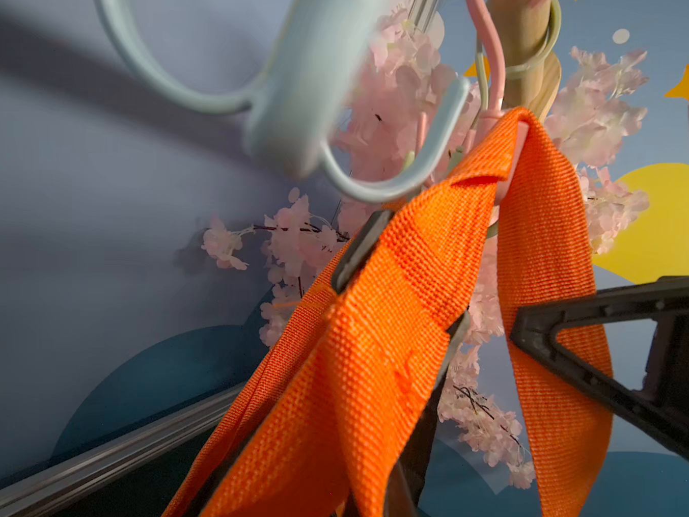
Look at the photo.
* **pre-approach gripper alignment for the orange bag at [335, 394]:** Left: 0.9 cm, up: 2.8 cm.
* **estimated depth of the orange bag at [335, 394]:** 7.9 cm.
